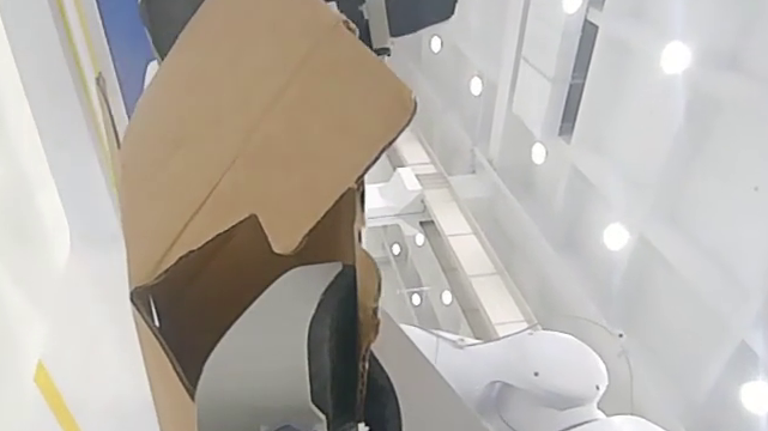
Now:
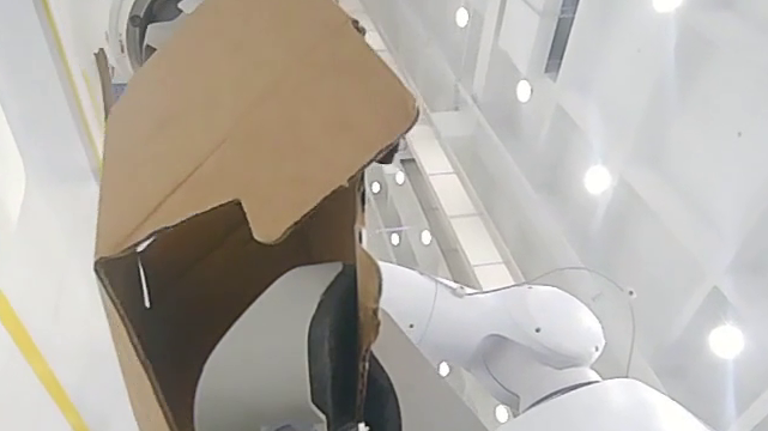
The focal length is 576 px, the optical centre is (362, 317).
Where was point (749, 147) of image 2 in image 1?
[766, 200]
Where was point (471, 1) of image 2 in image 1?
[484, 71]
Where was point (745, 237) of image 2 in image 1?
out of view
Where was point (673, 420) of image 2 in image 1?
out of view
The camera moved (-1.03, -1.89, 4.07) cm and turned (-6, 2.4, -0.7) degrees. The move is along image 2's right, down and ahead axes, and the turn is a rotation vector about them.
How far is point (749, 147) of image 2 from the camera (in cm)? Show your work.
Same point in image 1: (766, 200)
Lens distortion: too large to triangulate
Depth by eye: about 407.0 cm
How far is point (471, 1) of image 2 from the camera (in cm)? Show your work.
Same point in image 1: (484, 71)
Lens distortion: small
Corrected for the turn = (484, 71) rotated by (6, -2.4, 0.7) degrees = (468, 0)
Disparity in x = 468 - 471 = -3 px, too small to triangulate
Depth by eye: about 638.2 cm
